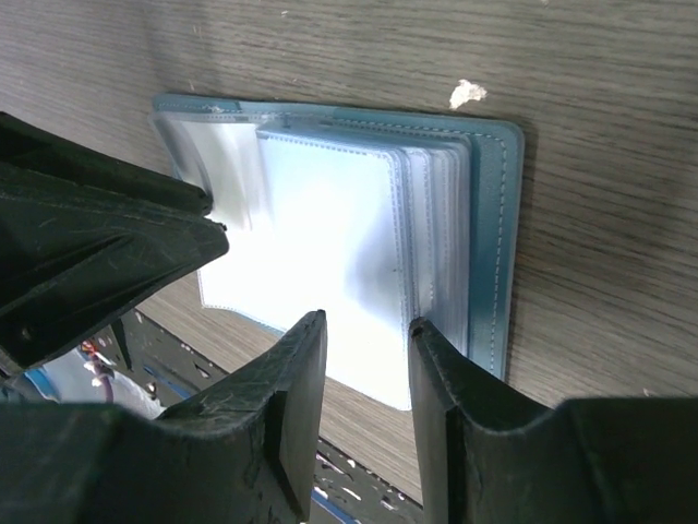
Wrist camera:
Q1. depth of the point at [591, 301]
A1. about 0.119 m

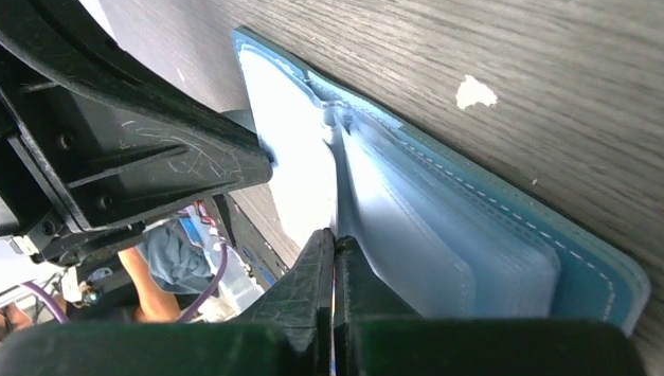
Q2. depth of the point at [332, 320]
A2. about 0.080 m

